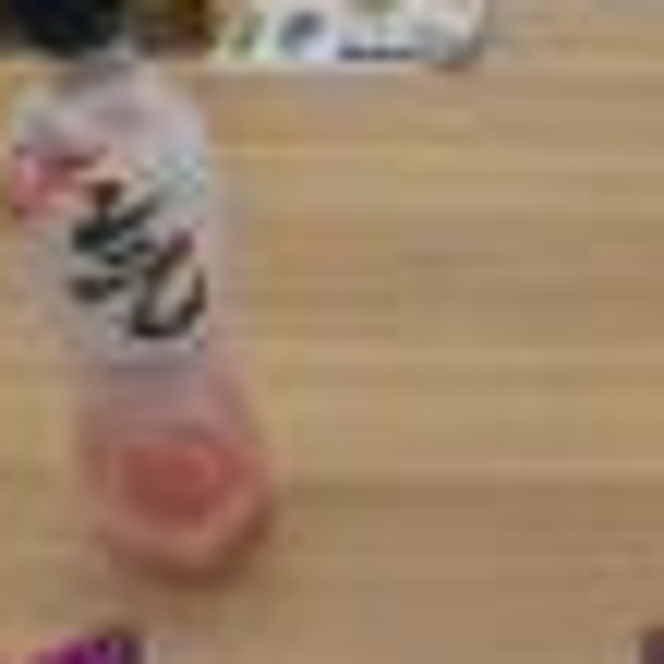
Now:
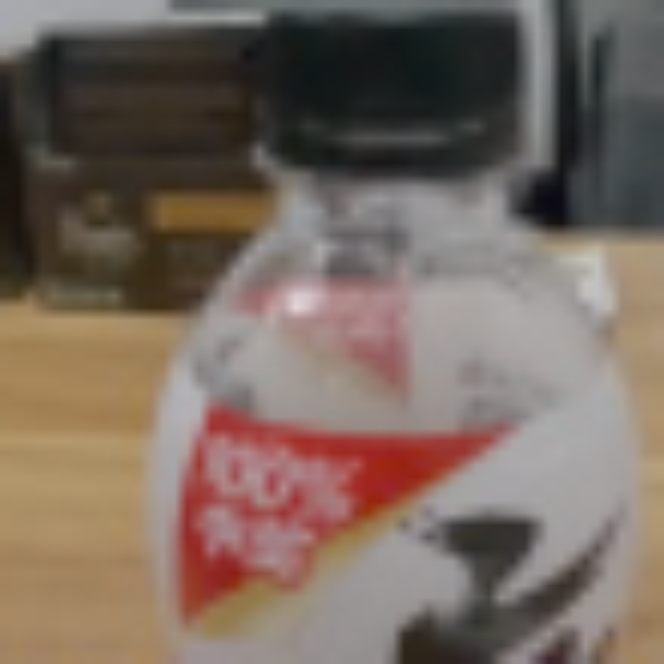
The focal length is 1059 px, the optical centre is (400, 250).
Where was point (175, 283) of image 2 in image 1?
[136, 31]
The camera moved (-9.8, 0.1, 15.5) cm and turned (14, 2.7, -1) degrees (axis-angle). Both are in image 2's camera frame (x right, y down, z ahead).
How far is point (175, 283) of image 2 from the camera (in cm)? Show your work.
In image 1: (136, 31)
Lens distortion: too large to triangulate
Depth ≈ 59.3 cm
